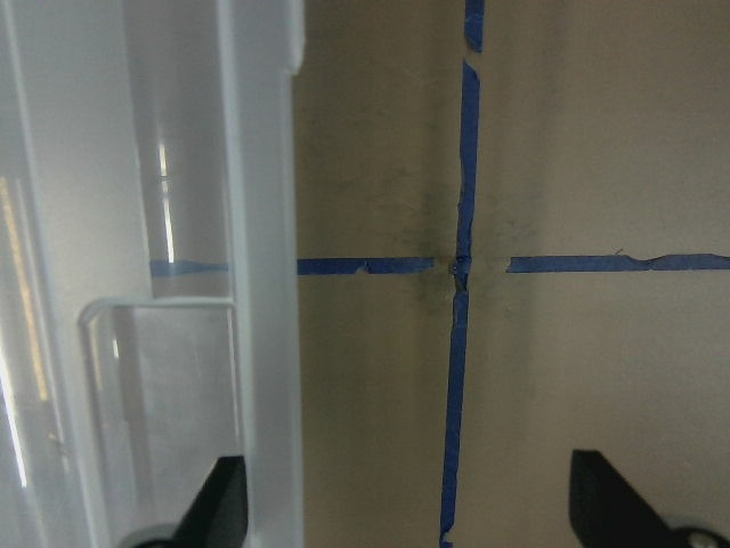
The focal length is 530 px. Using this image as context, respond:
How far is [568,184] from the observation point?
12.12 inches

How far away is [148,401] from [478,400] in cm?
20.9

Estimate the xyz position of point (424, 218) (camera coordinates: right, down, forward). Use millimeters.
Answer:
(31, -30, 309)

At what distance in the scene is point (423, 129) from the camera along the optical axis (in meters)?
0.295

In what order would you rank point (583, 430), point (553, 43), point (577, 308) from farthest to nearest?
point (583, 430)
point (577, 308)
point (553, 43)

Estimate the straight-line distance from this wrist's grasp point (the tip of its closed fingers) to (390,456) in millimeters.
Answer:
204

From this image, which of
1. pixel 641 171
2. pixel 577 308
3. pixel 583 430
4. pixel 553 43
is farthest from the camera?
pixel 583 430

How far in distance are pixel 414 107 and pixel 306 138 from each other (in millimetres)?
62

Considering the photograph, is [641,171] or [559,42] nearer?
[559,42]

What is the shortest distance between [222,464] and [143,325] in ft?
0.666

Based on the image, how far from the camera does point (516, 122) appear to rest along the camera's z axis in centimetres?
29.7

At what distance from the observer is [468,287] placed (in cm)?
32.2

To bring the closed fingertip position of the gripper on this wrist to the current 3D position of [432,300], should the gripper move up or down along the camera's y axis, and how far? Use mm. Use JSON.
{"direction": "up", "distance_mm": 41}

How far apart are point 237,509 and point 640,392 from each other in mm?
302

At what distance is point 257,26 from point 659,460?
0.378m

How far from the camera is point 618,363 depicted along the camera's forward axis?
342 millimetres

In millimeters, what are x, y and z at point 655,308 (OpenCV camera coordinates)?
(179, 24, 332)

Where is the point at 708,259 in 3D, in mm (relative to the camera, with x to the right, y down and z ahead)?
(208, -7, 325)

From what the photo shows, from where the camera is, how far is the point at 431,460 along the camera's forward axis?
35.6cm

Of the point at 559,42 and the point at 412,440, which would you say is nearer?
the point at 559,42

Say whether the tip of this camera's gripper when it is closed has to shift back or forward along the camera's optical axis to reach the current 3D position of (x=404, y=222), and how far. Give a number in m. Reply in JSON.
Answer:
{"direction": "forward", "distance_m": 0.150}

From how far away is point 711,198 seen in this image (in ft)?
1.030

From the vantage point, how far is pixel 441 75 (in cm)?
28.8

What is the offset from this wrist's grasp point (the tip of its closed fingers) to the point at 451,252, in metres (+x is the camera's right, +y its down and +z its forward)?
(0.037, -0.071, 0.156)

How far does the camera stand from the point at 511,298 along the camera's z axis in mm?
326

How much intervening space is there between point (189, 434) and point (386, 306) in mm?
151

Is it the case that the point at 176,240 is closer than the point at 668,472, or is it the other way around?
the point at 176,240
